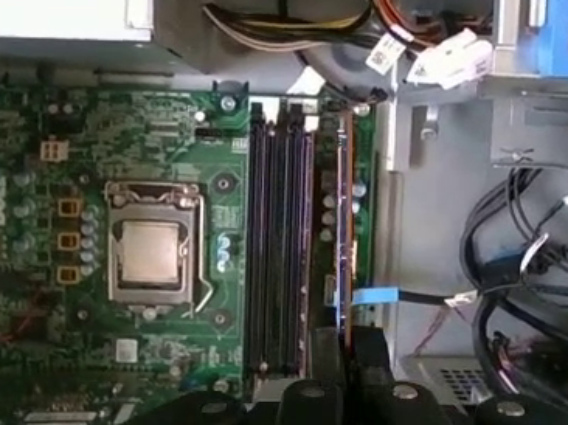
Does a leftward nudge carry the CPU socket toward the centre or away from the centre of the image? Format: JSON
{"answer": "away from the centre"}
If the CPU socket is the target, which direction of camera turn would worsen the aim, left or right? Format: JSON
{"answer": "right"}
